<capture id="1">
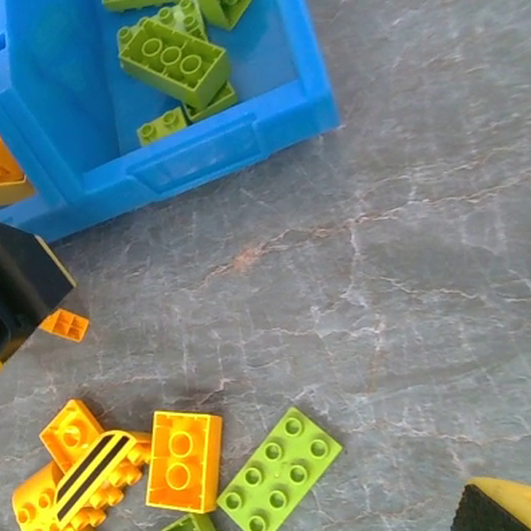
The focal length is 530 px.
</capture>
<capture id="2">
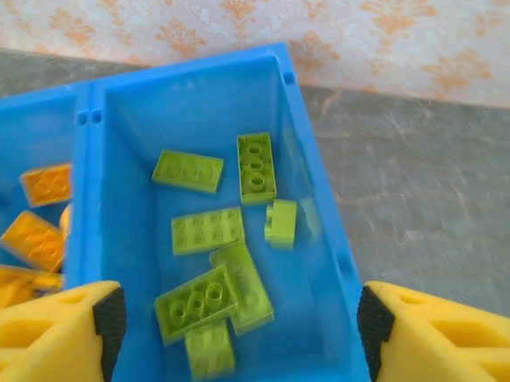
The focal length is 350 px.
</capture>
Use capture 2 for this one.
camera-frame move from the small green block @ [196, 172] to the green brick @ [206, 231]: 1.2 centimetres right, 5.1 centimetres down and 2.6 centimetres back
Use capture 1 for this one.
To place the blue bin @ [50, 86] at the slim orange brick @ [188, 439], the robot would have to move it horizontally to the right in the image.
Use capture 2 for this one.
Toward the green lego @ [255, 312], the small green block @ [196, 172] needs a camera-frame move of 5.3 centimetres right, 10.6 centimetres down and 6.4 centimetres back.
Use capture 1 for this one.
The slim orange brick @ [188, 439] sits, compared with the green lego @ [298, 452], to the left in the photo.
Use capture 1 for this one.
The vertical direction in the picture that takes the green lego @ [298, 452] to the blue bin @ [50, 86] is up.
